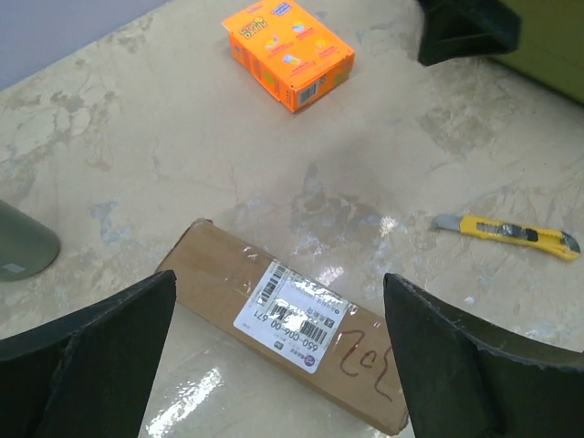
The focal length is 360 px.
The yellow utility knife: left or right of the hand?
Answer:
right
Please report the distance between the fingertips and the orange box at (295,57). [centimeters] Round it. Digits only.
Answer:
37
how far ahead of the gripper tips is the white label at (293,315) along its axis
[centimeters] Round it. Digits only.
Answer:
6
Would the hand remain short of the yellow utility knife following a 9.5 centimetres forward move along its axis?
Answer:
yes
